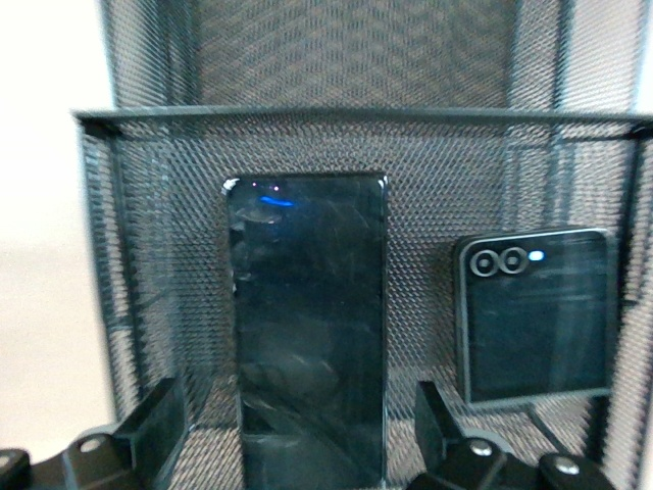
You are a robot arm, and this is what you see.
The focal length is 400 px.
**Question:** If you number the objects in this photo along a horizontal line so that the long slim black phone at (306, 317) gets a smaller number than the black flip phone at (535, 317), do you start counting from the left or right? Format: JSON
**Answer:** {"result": "left"}

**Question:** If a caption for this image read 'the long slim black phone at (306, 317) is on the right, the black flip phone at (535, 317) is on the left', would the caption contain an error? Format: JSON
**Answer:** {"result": "yes"}

